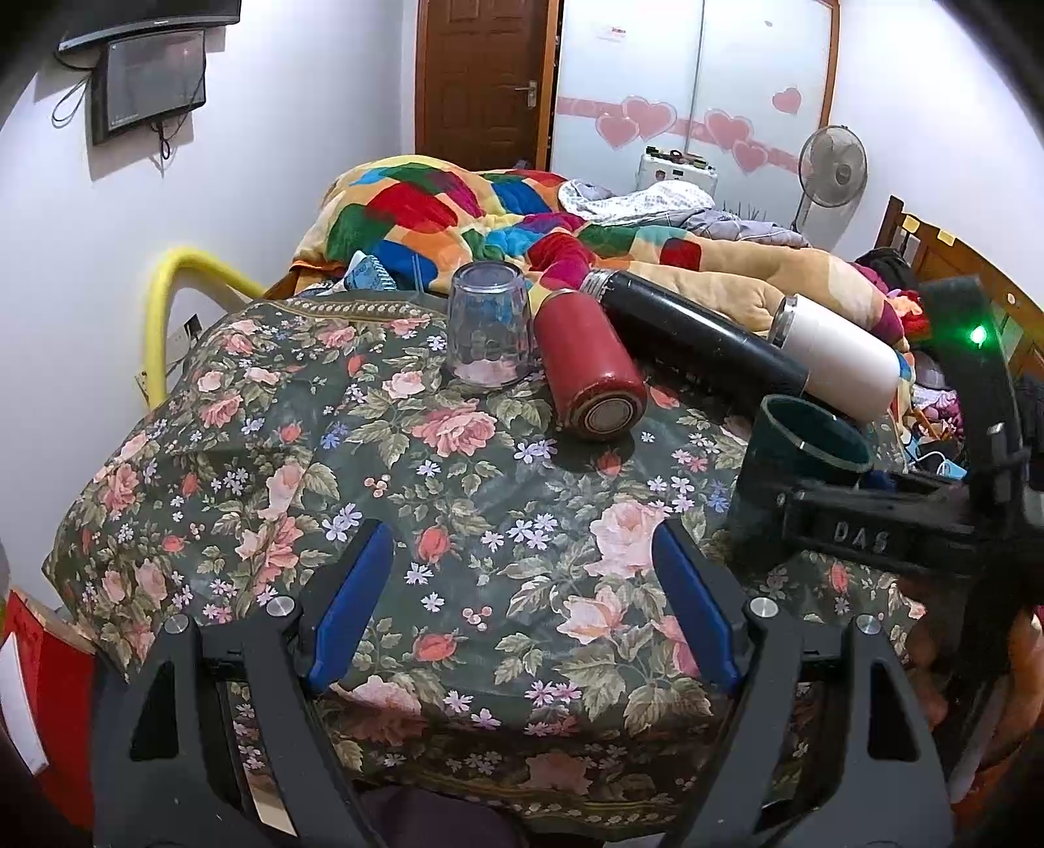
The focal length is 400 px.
> How far apart are the red flask at <596, 384> and the dark green cup at <813, 449> in real space, point to point (cm)? Answer in a sentence.
It's about 12.8 centimeters.
> What's the grasp width for the red flask (cm)? Tell me briefly.
Something like 5.6 centimeters.
> If I'm looking through this camera, how far away is the red flask (cm)? Tell me briefly.
About 23.2 centimeters from the camera.
